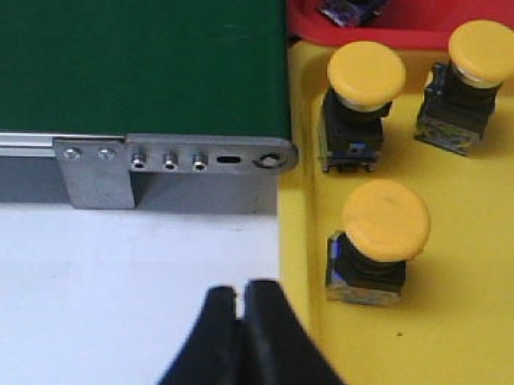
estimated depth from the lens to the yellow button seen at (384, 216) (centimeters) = 30
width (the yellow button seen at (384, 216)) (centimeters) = 4
